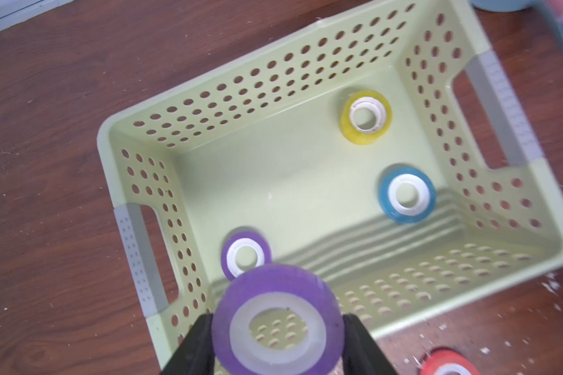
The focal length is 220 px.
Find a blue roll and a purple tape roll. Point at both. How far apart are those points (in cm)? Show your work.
Blue roll: at (406, 176), depth ≈ 23.6 cm
Purple tape roll: at (275, 285), depth ≈ 8.2 cm
Difference in the image plane ≈ 14.1 cm
Depth difference = 23.6 − 8.2 = 15.4 cm
Total distance = √(difference in the image plane² + depth difference²) = √(14.1² + 15.4²) = 20.9 cm
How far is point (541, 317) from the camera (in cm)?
22.4
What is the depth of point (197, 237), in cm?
24.4
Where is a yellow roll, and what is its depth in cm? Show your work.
Position in the image: (366, 99)
Edges: (344, 108), (388, 128)
Size in pixels = √((388 − 344)² + (128 − 108)²) = 48 px
True size ≈ 4.9 cm
Distance = focal length × true size ÷ size in pixels = 220 × 4.9 ÷ 48 = 22.5 cm
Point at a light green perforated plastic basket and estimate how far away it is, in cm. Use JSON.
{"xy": [233, 152], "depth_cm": 25.3}
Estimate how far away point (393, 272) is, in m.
0.22
